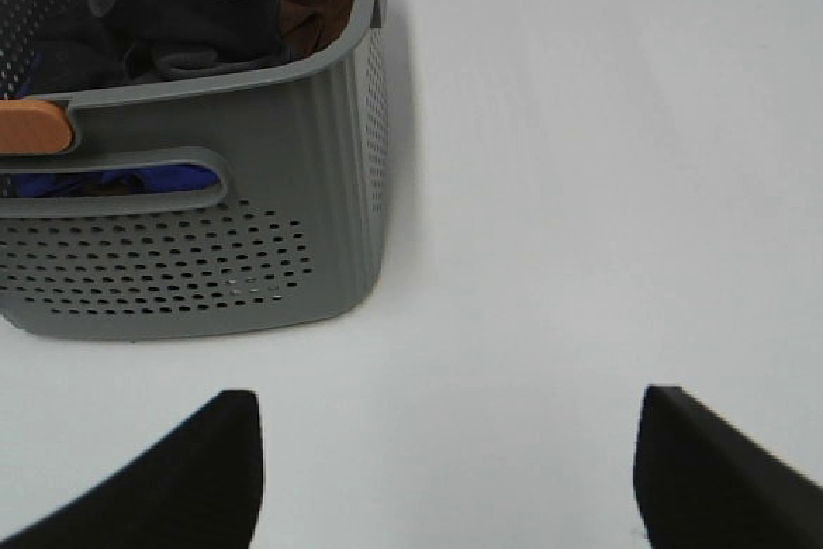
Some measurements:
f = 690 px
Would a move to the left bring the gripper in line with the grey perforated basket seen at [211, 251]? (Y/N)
Y.

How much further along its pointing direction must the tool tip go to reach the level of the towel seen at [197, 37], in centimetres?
About 35.5 cm.

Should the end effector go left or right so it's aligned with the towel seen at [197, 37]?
Left.

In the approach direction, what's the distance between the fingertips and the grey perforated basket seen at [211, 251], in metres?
About 0.236 m.

